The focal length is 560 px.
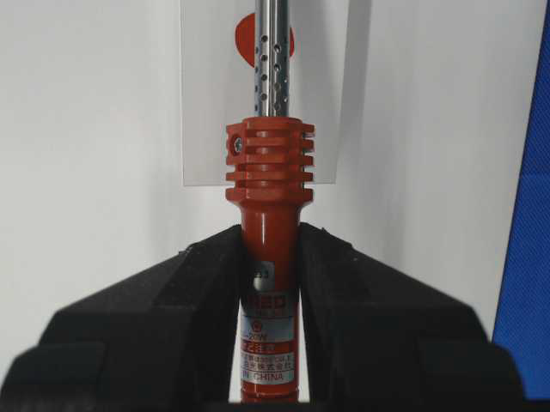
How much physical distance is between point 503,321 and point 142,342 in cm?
23.5

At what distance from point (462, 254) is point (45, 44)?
192 millimetres

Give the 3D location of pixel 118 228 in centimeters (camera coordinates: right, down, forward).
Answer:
(-6.2, 0.6, 22.7)

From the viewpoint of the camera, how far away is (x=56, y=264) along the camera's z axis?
9.00 inches

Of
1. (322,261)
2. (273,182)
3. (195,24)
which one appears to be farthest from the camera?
(195,24)

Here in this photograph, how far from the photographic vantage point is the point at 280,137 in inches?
5.59

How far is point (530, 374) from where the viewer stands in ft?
0.918

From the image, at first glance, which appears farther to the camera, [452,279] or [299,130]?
[452,279]

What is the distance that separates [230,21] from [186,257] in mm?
105

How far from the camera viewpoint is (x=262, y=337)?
146 millimetres

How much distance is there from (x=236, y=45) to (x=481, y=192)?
0.410ft

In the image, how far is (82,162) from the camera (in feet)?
0.713

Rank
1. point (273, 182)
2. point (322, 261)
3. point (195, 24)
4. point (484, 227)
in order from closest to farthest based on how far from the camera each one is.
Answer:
point (322, 261)
point (273, 182)
point (195, 24)
point (484, 227)

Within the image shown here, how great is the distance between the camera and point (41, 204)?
22.0 centimetres

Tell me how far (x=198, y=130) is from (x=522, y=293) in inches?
6.79

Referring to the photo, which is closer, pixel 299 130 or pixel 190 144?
pixel 299 130

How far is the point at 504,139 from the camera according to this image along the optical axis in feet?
0.774

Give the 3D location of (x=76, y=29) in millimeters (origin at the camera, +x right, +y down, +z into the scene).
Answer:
(-70, -67, 202)

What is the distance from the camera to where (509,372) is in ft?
0.232

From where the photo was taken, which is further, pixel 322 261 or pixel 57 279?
pixel 57 279

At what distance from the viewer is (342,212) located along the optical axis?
238mm

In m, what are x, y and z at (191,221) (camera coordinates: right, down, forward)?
(-0.033, 0.003, 0.230)

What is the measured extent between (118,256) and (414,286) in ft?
0.531
